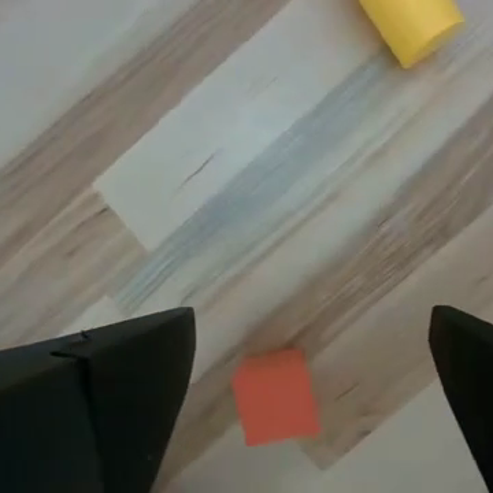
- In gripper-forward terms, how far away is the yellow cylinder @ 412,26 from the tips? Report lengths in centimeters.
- About 10.0 centimeters.
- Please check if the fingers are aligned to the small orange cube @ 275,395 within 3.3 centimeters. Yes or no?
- No.
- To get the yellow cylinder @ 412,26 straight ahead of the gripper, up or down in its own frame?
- Up.
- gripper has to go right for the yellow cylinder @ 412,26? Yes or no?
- Yes.
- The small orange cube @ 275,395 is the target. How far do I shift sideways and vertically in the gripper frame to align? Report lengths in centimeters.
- 0.9 centimeters to the left, then 6.1 centimeters down.
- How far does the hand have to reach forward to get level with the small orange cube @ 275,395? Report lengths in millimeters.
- About 53 millimeters.
